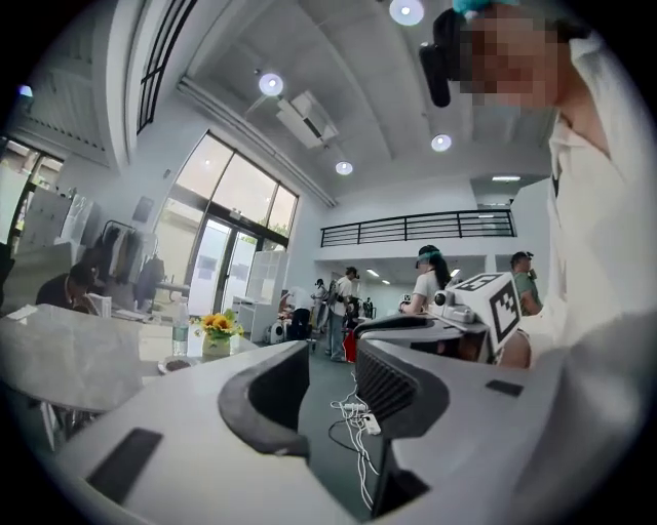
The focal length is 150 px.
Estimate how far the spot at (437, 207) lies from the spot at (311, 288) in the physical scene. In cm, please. 488.7 centimeters
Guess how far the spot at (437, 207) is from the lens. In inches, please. 154.3 inches
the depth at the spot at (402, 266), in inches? 194.4 inches
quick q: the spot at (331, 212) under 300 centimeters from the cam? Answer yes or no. no
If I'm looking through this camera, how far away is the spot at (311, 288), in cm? 545.9 centimeters
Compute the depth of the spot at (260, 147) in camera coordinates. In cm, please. 356.1 centimeters
